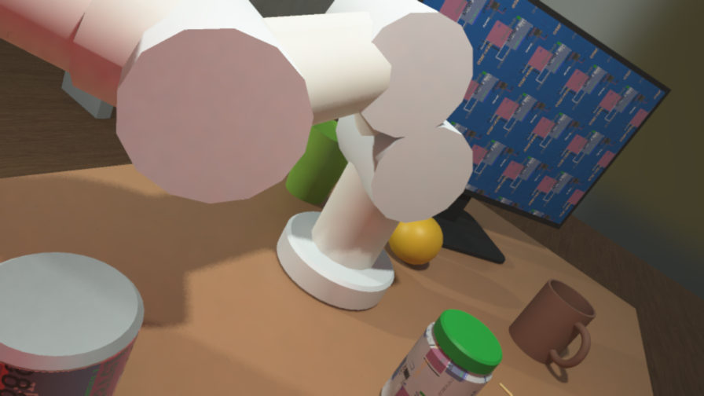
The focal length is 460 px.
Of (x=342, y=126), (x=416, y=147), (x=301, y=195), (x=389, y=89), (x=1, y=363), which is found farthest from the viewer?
(x=301, y=195)

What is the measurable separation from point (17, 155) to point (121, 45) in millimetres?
1459

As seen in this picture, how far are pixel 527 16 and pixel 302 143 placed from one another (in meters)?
0.529

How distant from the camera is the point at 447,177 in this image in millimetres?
452

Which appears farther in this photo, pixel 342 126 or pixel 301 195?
pixel 301 195

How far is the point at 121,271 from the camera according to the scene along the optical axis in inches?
15.59

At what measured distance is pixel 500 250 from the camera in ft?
2.905

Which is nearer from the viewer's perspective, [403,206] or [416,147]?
[416,147]

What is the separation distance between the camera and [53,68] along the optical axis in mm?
1988

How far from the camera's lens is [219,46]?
0.237m

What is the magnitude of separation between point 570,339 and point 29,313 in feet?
1.908

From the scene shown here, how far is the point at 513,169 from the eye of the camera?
81.4 cm

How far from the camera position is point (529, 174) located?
82.9 centimetres

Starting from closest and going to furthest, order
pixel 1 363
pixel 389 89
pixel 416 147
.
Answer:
pixel 1 363, pixel 389 89, pixel 416 147

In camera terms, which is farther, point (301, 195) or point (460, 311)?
point (301, 195)

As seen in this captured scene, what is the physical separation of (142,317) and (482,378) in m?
0.258

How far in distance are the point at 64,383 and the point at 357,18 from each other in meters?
0.301

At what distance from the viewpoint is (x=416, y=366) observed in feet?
1.238

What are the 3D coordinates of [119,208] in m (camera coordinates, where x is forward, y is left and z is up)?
(0.463, 0.234, -0.011)

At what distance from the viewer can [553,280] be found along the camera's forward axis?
0.619m

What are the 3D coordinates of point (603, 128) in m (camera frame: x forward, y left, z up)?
(0.815, -0.443, 0.123)

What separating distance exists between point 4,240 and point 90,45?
0.209 meters

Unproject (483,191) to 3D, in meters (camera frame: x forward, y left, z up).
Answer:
(0.825, -0.235, 0.012)
